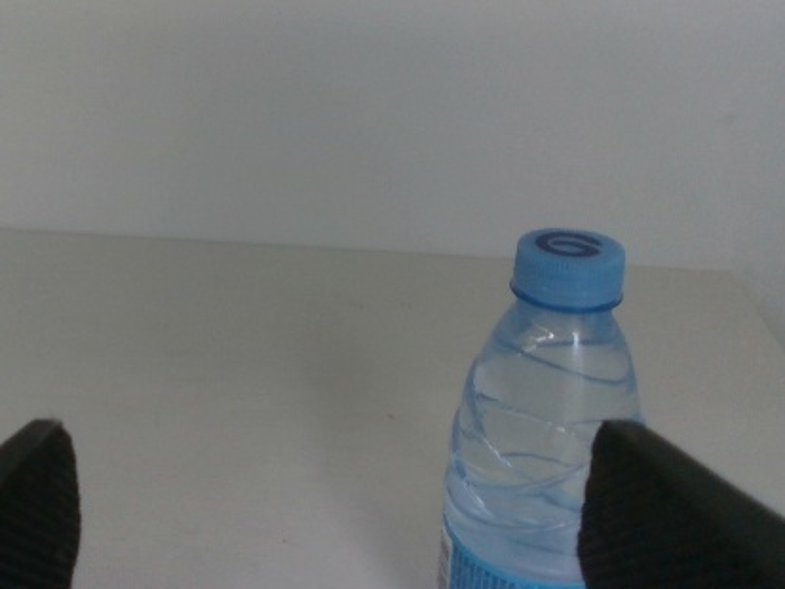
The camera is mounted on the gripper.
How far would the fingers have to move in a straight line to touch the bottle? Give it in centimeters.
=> 14.6 centimeters.
